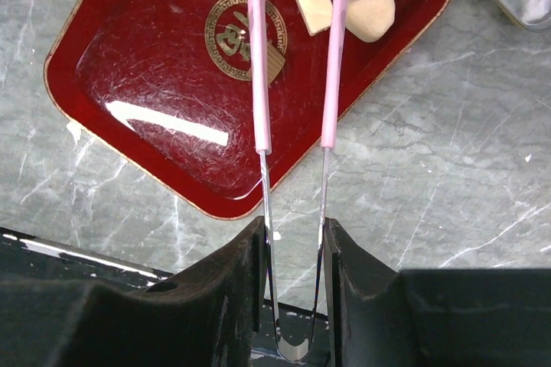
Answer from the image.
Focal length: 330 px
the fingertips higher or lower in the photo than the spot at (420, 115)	lower
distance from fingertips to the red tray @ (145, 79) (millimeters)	167
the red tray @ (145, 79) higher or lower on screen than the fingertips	higher
